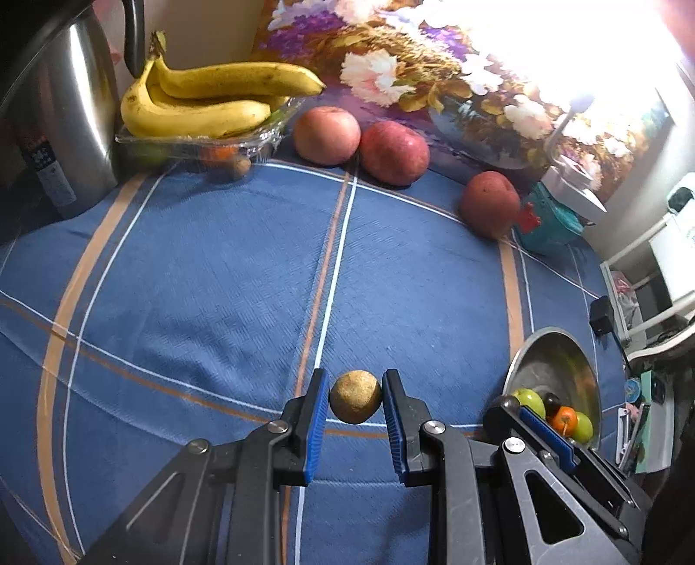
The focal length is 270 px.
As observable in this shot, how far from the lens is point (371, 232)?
0.242 meters

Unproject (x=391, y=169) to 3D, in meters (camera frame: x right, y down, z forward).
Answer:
(0.042, -0.144, 0.253)

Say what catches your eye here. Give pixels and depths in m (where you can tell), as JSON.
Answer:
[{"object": "clear plastic tray", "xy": [196, 146]}, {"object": "steel kettle", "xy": [57, 113]}, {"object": "small round brown fruit", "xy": [355, 402], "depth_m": 0.113}]

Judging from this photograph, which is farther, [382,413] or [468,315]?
[468,315]

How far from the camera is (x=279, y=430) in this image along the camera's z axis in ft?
0.249

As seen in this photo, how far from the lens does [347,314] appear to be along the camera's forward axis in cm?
20.6

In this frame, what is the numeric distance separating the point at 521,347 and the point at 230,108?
343 mm

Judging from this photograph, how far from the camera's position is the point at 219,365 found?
0.540 ft

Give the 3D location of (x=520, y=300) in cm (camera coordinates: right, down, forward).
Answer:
(20.1, -0.6, 27.3)

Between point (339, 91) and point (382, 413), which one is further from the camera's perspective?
point (339, 91)

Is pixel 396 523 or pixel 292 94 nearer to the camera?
pixel 396 523

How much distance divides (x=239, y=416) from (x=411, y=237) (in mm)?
219

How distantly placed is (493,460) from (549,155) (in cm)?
34.4

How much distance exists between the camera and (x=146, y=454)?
0.400 feet

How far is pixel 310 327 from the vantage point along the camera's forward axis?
0.195 metres

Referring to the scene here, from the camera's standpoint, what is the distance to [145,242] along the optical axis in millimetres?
177

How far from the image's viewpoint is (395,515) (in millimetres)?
154

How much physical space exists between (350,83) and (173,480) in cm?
36.0
